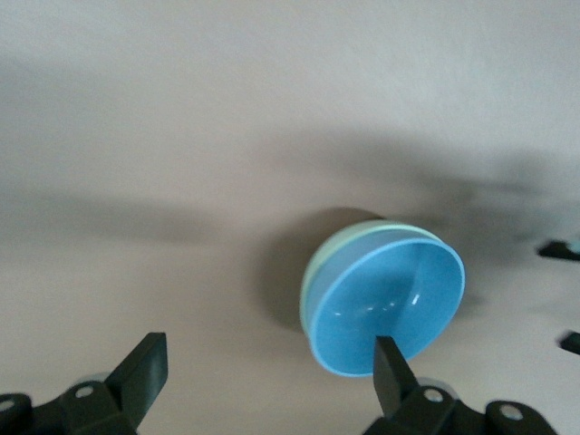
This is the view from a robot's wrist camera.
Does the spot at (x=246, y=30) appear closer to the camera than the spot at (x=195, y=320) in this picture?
Yes.
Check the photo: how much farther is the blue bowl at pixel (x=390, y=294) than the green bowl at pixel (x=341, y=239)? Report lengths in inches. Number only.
2.5
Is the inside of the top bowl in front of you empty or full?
Empty
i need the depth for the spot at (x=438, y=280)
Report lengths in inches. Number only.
11.7
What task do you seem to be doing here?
Stacking or unstacking bowls
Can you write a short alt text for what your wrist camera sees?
Two nested bowls, a blue one inside a pale green one, sit on a plain light surface near black gripper fingers.
